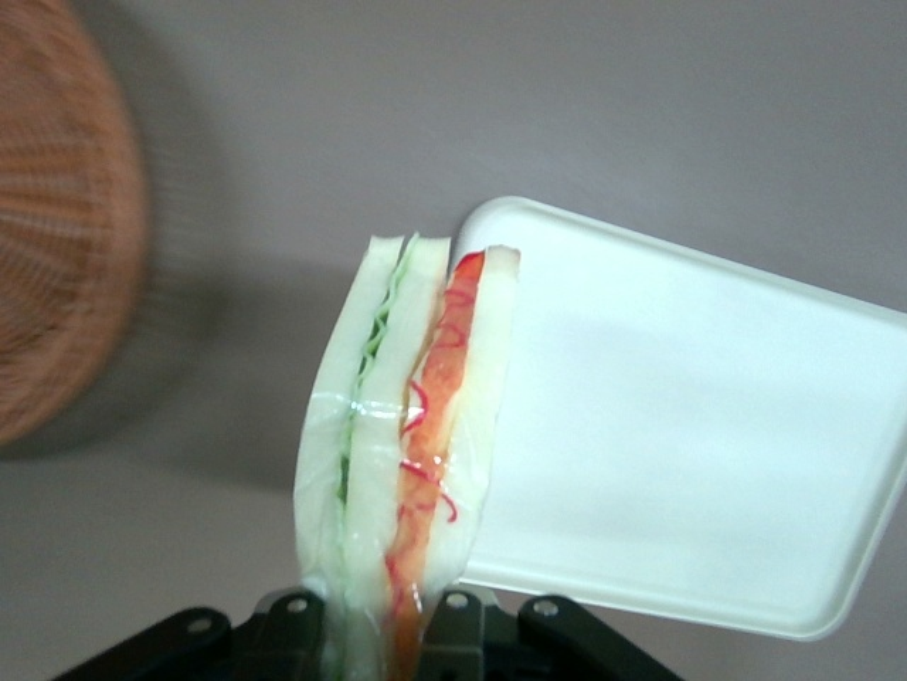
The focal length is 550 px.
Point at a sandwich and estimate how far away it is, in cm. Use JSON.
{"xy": [398, 429], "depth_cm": 12.4}
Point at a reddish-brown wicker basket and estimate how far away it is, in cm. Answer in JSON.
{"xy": [74, 223], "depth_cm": 31.5}
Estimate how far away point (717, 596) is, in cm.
42.8
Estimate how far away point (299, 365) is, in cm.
36.0
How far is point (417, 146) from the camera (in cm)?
34.3
